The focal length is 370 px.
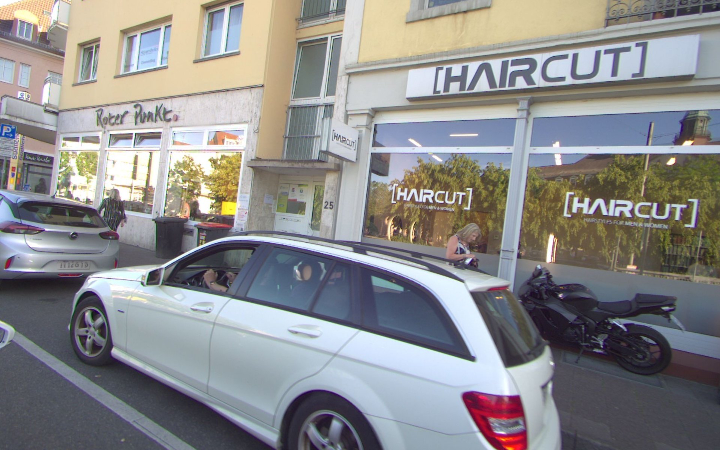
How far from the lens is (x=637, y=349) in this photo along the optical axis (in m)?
4.51

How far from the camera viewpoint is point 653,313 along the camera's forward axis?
14.3ft

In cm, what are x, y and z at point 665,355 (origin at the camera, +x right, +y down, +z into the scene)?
(366, 139, 446)

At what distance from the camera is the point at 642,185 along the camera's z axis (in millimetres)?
9181

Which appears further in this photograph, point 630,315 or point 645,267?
point 645,267

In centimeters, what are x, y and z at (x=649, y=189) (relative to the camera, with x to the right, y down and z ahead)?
(707, -108, 910)

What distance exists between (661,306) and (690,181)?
6484mm

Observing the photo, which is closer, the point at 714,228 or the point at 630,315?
the point at 630,315

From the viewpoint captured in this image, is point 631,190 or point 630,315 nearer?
point 630,315

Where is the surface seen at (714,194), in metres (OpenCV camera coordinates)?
(8.11, -0.90, 8.51)

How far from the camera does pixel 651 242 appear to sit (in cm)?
902

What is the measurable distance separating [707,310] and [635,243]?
5.03 metres

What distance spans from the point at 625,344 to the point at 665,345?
1.34 feet

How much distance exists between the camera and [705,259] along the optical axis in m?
7.93

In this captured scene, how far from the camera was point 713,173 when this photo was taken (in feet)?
27.9

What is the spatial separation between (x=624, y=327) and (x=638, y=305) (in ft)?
0.98

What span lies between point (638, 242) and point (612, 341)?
5.94 meters

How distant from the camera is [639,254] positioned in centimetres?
913

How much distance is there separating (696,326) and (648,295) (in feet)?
3.33

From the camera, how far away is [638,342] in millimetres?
4536

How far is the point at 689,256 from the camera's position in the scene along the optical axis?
8448mm
